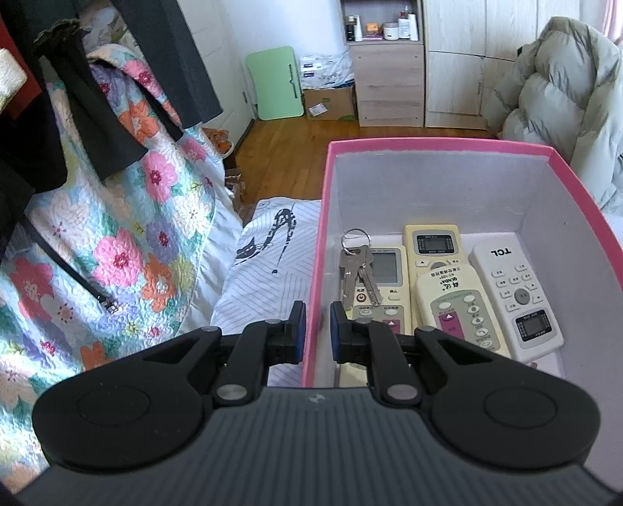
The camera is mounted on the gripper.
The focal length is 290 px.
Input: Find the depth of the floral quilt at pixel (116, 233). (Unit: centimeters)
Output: It's 58.8 cm away.
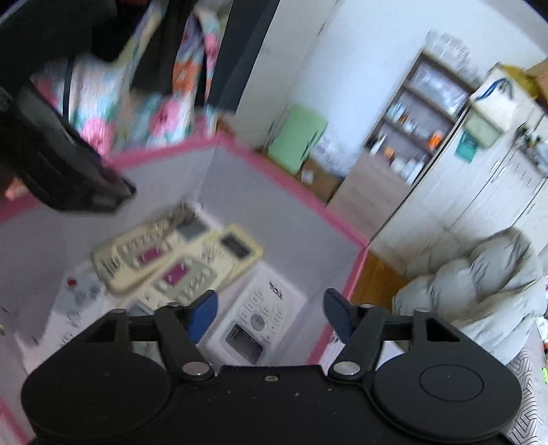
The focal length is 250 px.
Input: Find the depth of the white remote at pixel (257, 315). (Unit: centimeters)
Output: It's 25.8 cm away.
